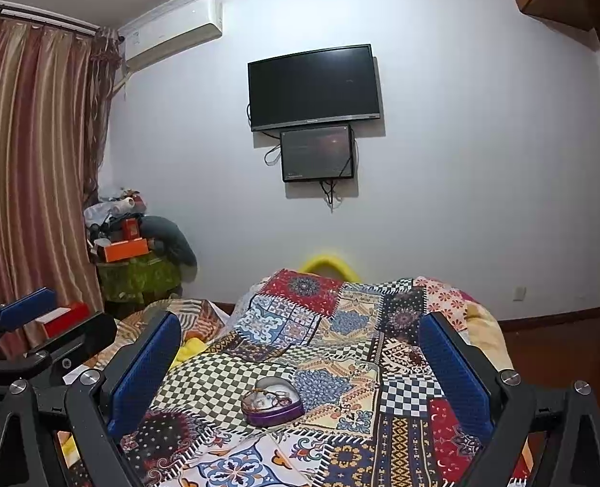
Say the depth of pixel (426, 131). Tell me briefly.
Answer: The distance from the camera to pixel (426, 131) is 140.6 centimeters.
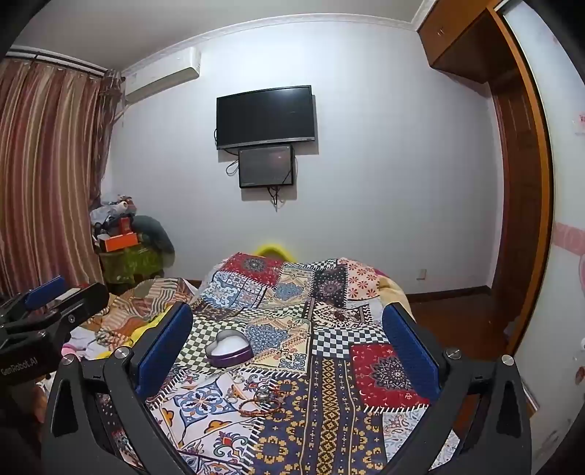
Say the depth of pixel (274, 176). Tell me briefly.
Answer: The distance from the camera to pixel (274, 176) is 152.9 centimeters.
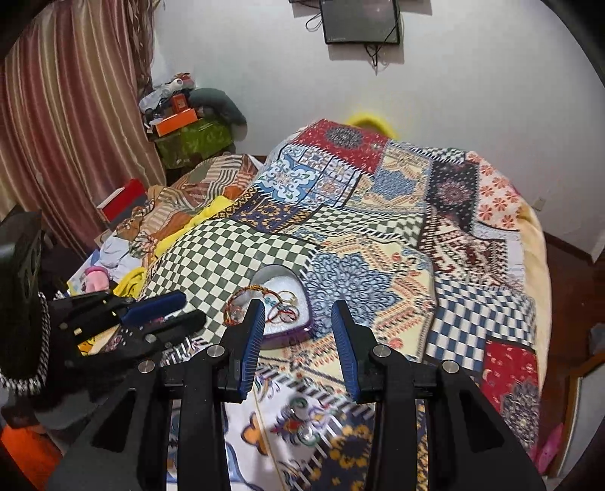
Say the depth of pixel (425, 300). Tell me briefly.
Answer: The distance from the camera to pixel (425, 300) is 22.9 centimeters.
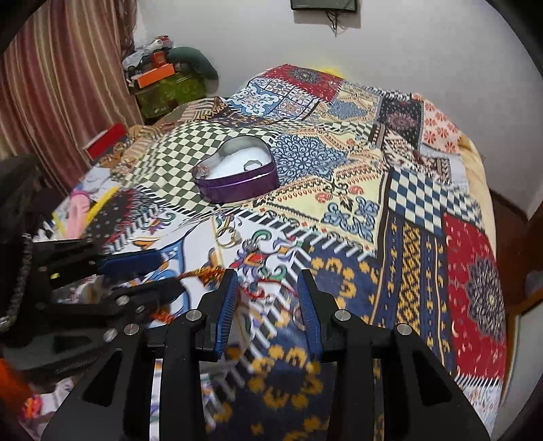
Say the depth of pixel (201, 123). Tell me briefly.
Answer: The distance from the camera to pixel (201, 123) is 35.5 centimeters.
